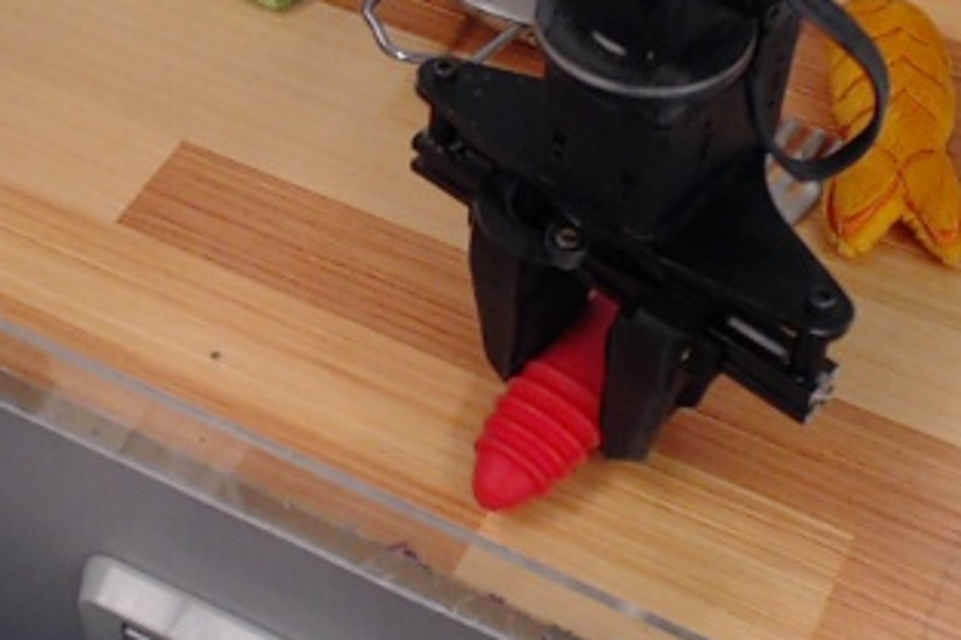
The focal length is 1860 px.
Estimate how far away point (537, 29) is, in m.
0.34
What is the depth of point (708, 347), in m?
0.37
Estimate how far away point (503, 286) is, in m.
0.39
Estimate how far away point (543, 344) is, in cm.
41.5
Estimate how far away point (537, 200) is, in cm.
38.5
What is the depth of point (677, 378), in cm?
36.7
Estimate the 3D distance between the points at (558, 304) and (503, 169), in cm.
4.2
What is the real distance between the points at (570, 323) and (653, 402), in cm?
5.0
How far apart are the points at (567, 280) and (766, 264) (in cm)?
6.5
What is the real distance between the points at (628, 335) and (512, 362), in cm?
4.6
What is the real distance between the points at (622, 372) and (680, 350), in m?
0.02
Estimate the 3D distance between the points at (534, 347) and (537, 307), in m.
0.01
